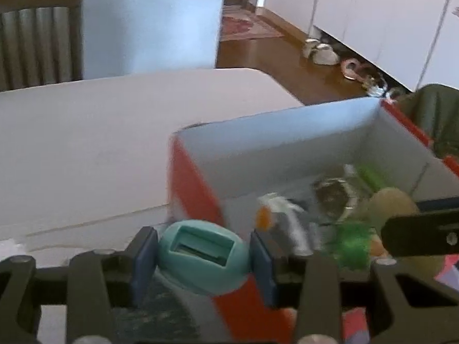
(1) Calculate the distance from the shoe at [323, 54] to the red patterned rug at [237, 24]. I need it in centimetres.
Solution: 78.6
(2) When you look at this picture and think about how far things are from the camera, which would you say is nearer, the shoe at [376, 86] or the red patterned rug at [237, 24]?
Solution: shoe
